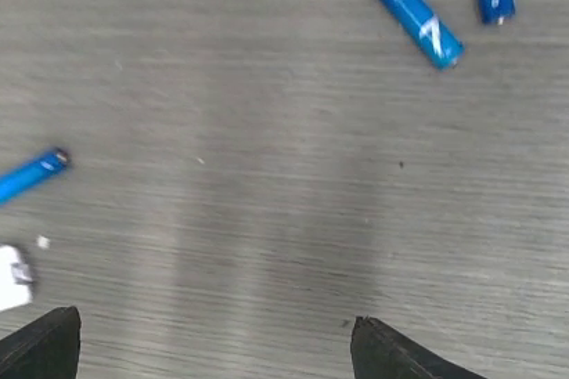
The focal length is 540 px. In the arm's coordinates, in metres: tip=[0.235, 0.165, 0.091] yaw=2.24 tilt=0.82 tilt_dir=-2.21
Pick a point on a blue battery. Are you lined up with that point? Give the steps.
Blue battery: pixel (404, 3)
Going straight down, the gripper lands at: (265, 290)
Offset right in the image: about 0.050 m
Offset up in the image: about 0.105 m
Image right, in the arm's axes = (cos(yaw), sin(yaw)) = (cos(2.24), sin(2.24)) = (-0.620, 0.784)
Image up, in the arm's axes = (-sin(yaw), cos(yaw)) = (-0.784, -0.620)
Move = offset right * image right + offset up * image up = 0.050 * (-0.620, 0.784) + 0.105 * (-0.784, -0.620) = (-0.113, -0.026) m
Target = tip + move = (0.235, 0.165) + (-0.113, -0.026) = (0.122, 0.139) m
Distance to move = sqrt((-0.113)^2 + (-0.026)^2) = 0.116 m
Lined up (within 0.02 m)? 0.116 >= 0.02, so no
